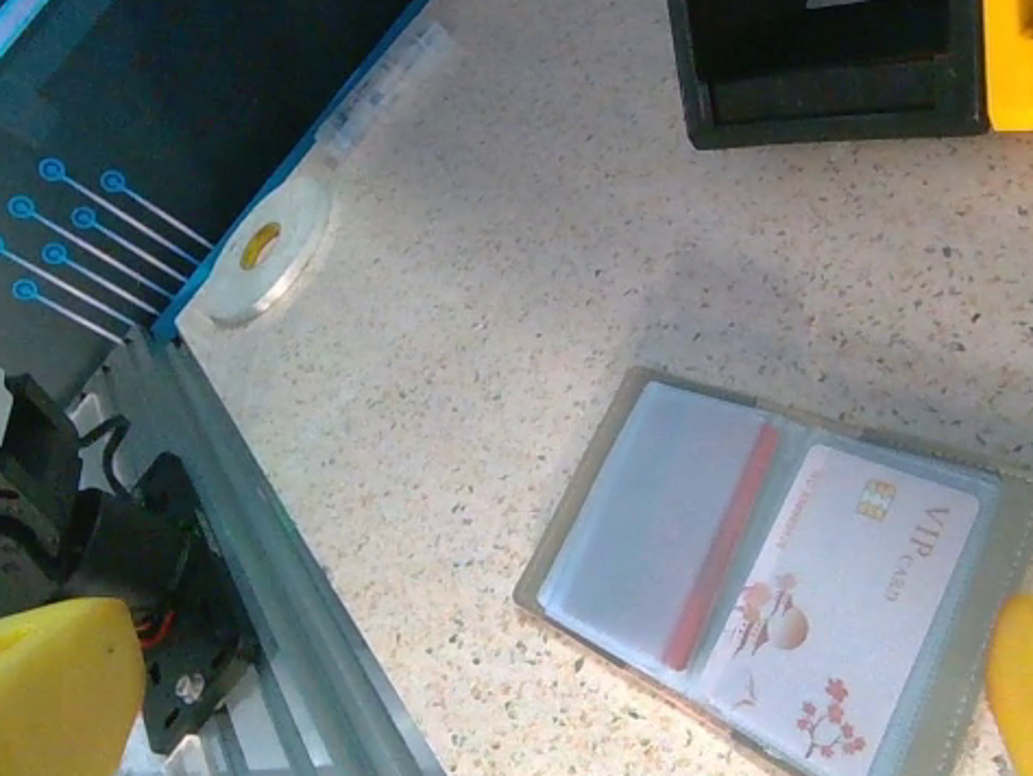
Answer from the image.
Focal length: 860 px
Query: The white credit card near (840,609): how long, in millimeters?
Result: 87
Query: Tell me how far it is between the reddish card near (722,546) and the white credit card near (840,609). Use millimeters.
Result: 43
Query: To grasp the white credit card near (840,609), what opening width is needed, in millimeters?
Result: 54
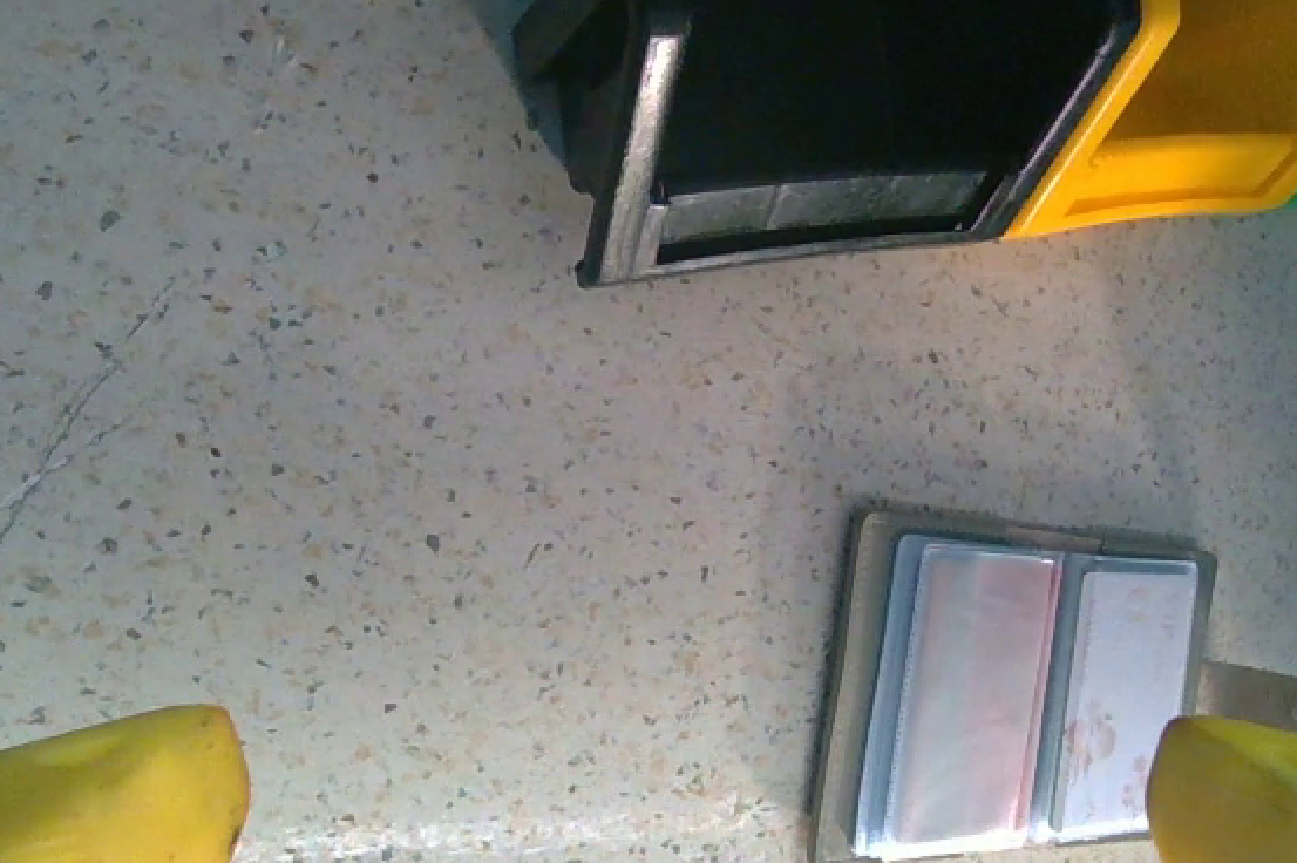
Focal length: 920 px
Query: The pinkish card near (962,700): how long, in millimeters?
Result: 92
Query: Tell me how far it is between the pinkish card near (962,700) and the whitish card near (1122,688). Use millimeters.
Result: 70
